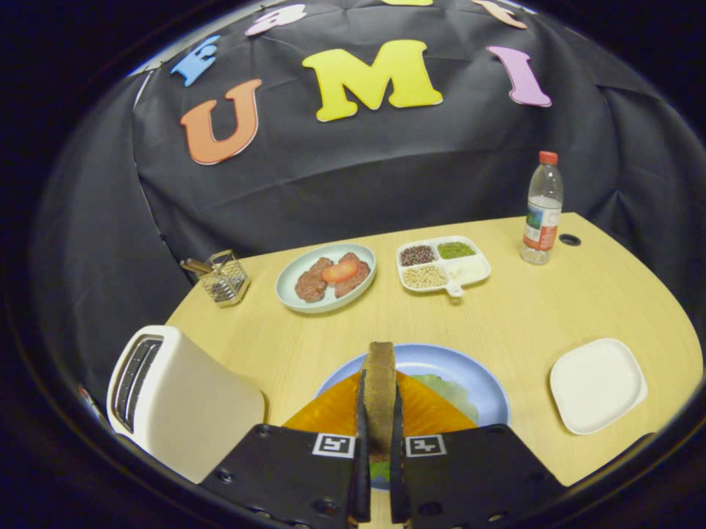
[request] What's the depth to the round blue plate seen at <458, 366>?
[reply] approximately 8.7 in
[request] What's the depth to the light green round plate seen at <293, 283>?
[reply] approximately 19.1 in
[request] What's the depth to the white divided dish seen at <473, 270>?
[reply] approximately 14.5 in
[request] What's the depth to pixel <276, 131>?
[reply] approximately 22.6 in
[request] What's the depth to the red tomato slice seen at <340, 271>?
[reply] approximately 17.9 in
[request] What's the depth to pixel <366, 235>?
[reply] approximately 29.0 in
